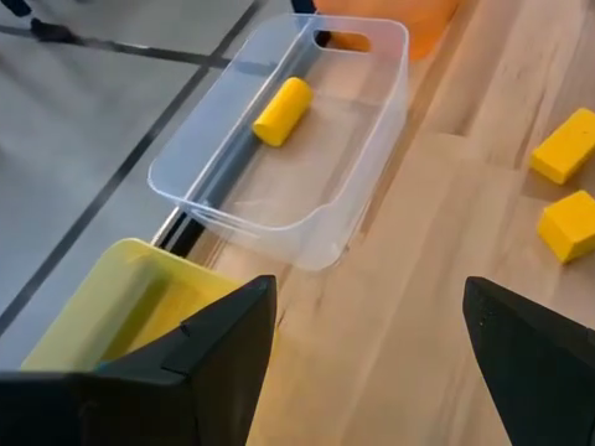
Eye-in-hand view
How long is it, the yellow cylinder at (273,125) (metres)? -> Approximately 0.068 metres.
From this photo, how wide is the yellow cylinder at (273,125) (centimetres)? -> Somewhere near 2.9 centimetres.
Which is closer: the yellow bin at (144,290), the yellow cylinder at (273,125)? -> the yellow bin
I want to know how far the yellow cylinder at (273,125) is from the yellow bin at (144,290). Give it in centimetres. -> Best guess: 17.6 centimetres.
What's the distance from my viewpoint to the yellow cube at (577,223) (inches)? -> Its depth is about 9.8 inches.
